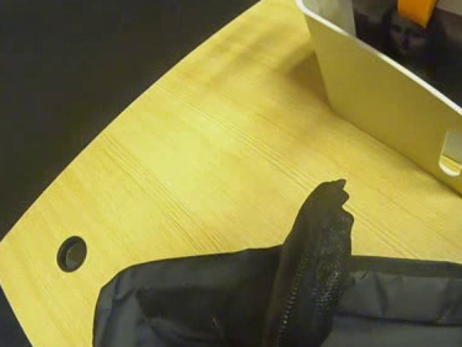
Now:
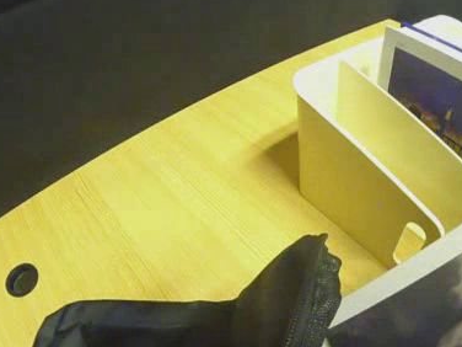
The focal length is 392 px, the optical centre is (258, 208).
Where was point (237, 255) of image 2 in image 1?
[280, 187]
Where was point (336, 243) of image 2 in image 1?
[376, 162]
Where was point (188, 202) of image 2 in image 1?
[220, 143]
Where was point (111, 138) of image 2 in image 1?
[128, 95]
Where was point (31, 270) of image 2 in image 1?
[78, 242]
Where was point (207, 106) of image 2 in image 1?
[218, 43]
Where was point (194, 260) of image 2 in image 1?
[236, 200]
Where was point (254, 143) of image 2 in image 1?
[276, 68]
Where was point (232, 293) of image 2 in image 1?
[280, 235]
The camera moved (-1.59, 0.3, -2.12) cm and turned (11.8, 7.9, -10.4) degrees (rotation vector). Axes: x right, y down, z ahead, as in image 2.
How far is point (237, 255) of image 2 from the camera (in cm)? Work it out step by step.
Match in image 1: (280, 187)
Lens distortion: too large to triangulate
Depth by eye: about 47.5 cm
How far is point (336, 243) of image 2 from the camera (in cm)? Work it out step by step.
Match in image 1: (376, 162)
Lens distortion: too large to triangulate
Depth by eye: about 48.2 cm
